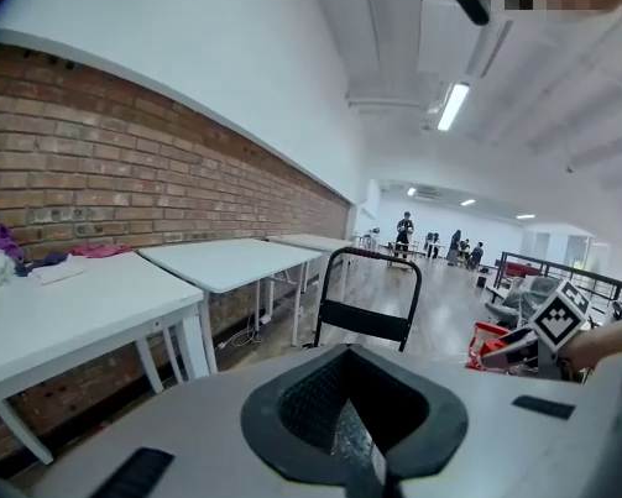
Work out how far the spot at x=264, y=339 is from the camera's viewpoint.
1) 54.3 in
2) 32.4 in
1
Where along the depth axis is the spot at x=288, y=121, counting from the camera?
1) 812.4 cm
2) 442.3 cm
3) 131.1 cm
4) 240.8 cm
3
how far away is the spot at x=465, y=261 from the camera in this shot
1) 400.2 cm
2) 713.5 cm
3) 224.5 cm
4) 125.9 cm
1
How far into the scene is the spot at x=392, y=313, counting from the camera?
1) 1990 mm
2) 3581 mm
1
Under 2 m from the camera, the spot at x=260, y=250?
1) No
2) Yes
2
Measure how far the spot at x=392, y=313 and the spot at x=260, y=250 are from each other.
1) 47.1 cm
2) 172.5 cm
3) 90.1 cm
2
